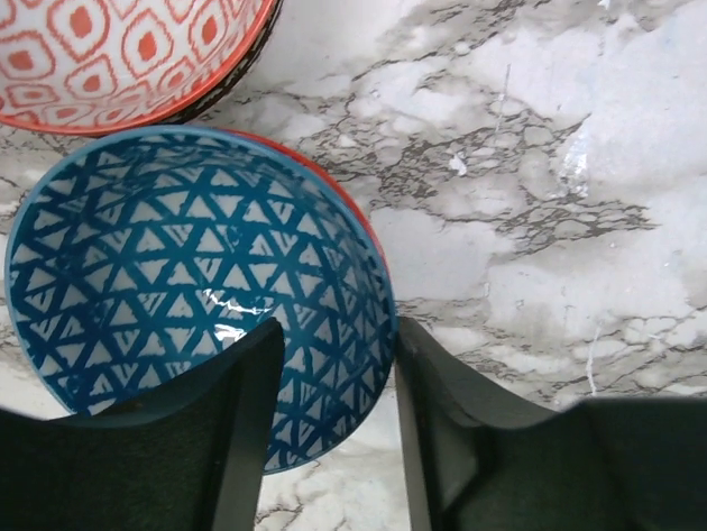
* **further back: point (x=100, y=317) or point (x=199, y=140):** point (x=100, y=317)
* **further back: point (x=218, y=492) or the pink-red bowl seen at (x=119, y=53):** the pink-red bowl seen at (x=119, y=53)
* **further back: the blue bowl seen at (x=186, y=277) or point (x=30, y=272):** the blue bowl seen at (x=186, y=277)
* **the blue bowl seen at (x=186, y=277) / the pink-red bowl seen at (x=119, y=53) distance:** 9 centimeters
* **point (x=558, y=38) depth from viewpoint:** 18 centimeters
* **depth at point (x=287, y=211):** 17 centimeters
